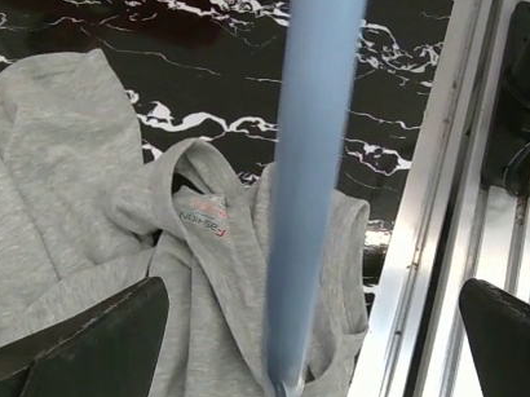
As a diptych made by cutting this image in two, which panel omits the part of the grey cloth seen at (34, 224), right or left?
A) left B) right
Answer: B) right
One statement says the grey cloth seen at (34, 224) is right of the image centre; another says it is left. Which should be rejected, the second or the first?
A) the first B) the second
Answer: A) the first
